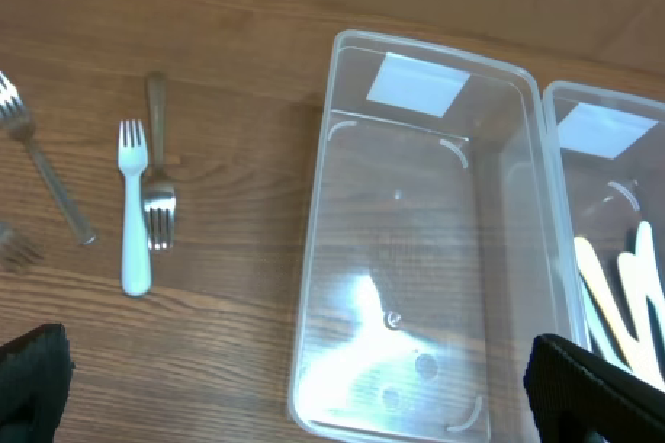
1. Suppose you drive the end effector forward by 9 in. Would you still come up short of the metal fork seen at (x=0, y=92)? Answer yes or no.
Yes
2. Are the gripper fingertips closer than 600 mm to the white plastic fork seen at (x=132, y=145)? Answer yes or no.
Yes
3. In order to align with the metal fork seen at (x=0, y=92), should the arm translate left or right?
Left
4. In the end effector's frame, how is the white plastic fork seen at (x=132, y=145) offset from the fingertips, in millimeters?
Left by 151 mm, then down by 84 mm, then forward by 322 mm
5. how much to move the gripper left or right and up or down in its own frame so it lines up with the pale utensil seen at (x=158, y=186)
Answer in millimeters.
Left by 122 mm, then down by 109 mm
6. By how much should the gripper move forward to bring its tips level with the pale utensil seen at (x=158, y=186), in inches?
11.5 in
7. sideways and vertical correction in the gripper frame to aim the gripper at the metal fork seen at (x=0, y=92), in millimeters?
Left by 268 mm, then down by 39 mm
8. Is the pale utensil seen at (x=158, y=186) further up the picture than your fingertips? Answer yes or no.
Yes
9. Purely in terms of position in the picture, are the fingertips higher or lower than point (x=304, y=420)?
Higher
